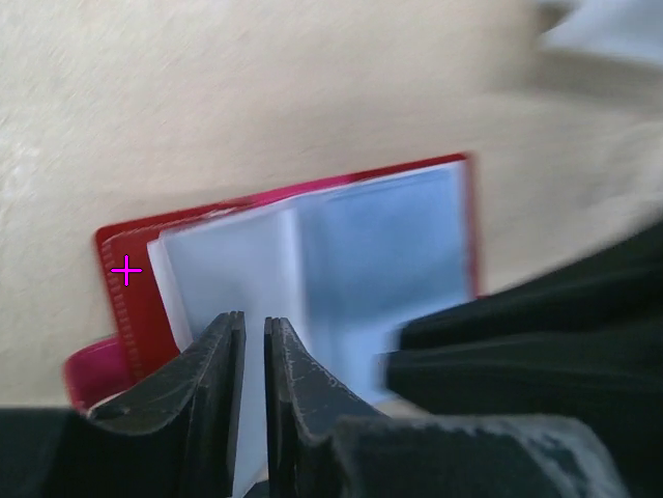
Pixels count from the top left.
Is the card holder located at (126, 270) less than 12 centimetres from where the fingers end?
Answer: yes
